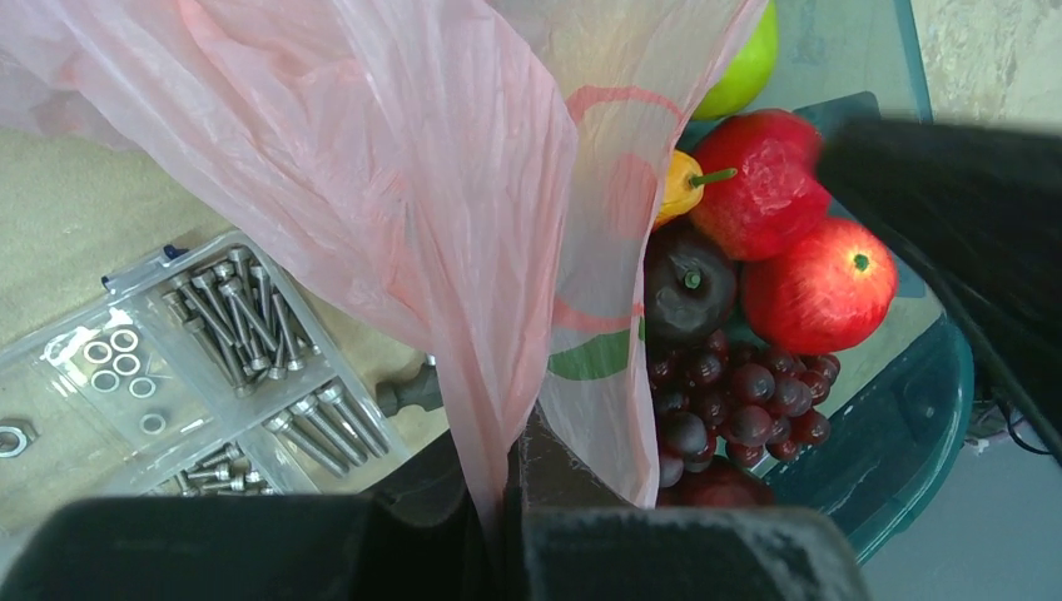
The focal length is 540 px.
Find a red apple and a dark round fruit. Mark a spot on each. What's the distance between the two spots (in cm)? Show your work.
Red apple: pixel (817, 291), depth ≈ 27.4 cm
Dark round fruit: pixel (750, 378), depth ≈ 27.0 cm
Difference in the image plane ≈ 5.7 cm
Depth difference = 27.4 - 27.0 = 0.4 cm
Total distance = sqrt(difference in the image plane^2 + depth difference^2) = sqrt(5.7^2 + 0.4^2) = 5.7 cm
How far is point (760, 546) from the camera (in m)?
0.03
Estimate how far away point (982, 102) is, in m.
0.40
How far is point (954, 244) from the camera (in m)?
0.08
